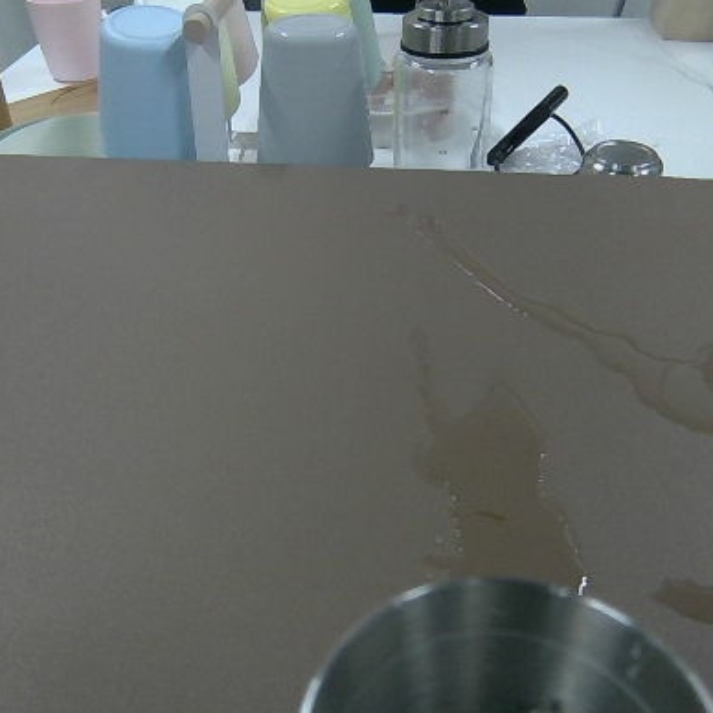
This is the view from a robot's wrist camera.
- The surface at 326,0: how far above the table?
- 56 millimetres.
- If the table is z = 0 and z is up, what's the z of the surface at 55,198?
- 0 millimetres.
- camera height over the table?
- 205 millimetres.
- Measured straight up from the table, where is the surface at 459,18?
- 62 millimetres.
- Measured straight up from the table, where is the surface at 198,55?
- 49 millimetres.
